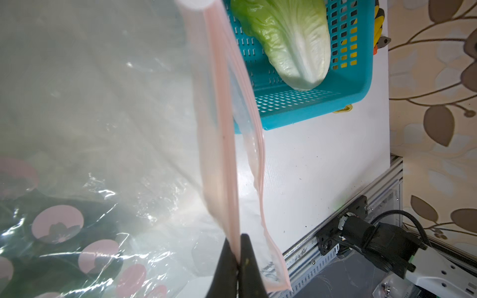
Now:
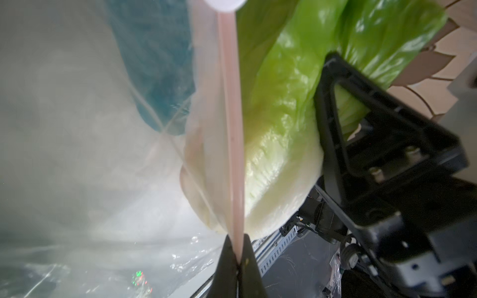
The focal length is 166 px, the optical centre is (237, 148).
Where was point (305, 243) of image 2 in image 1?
[345, 266]
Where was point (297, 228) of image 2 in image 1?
[337, 248]
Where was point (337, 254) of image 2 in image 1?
[383, 285]
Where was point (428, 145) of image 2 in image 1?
moved
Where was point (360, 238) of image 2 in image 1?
moved
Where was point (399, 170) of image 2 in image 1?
moved
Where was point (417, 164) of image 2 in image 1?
moved
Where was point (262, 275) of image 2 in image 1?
[296, 292]
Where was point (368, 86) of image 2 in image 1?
moved
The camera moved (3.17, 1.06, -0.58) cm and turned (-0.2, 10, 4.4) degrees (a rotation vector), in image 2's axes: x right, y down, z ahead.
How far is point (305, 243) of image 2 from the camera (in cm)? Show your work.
Same point in image 1: (345, 266)
Lens distortion: small, but non-square pixels can throw off triangulation
Depth ~ 55.6 cm
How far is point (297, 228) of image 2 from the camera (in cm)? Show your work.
Same point in image 1: (337, 248)
Lens distortion: small, but non-square pixels can throw off triangulation
Depth ~ 51.9 cm
